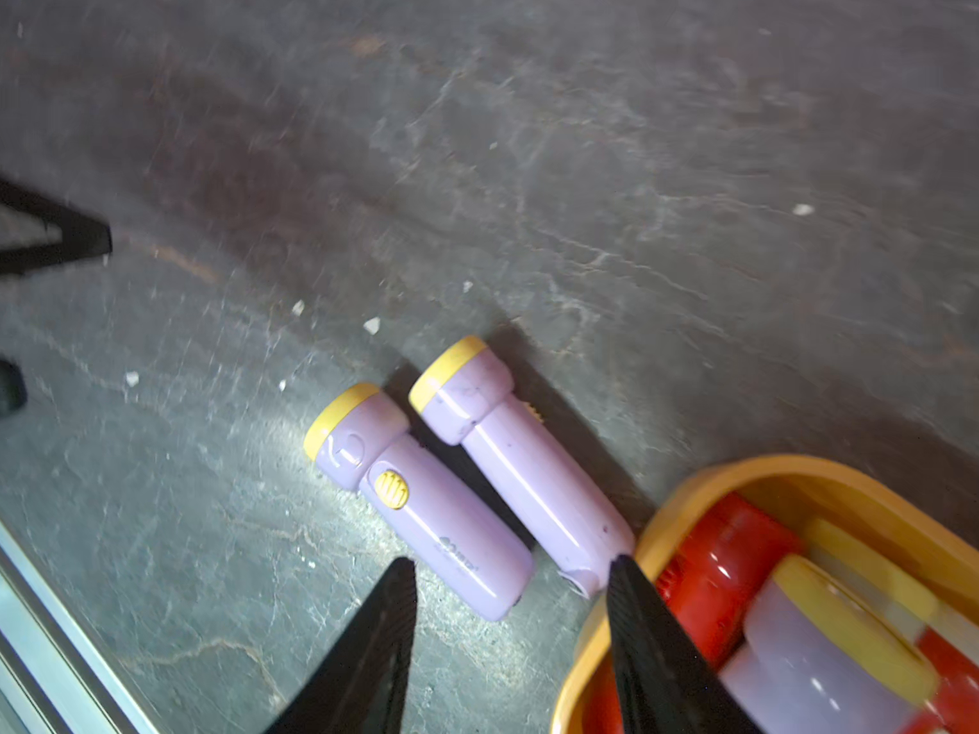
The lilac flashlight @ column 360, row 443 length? 4.6 inches
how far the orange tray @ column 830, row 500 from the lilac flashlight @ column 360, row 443 7.8 inches
